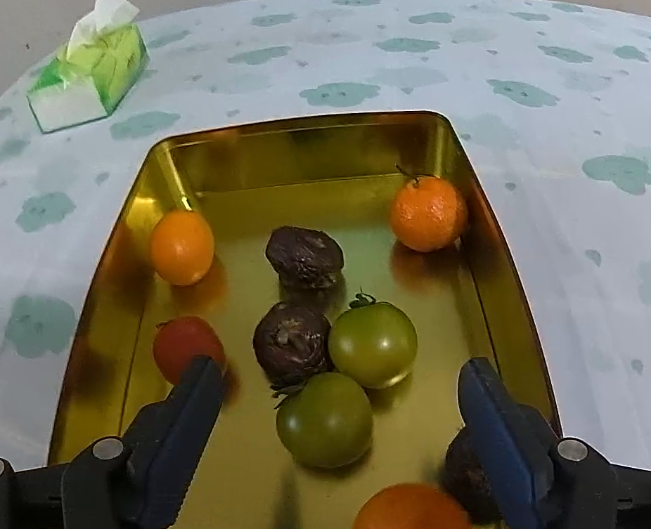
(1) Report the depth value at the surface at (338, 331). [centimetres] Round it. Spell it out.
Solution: Seventeen centimetres
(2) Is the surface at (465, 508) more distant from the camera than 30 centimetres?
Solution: No
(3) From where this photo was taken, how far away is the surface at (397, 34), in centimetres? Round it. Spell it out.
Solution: Forty-three centimetres
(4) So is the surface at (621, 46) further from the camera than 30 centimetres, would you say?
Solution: Yes
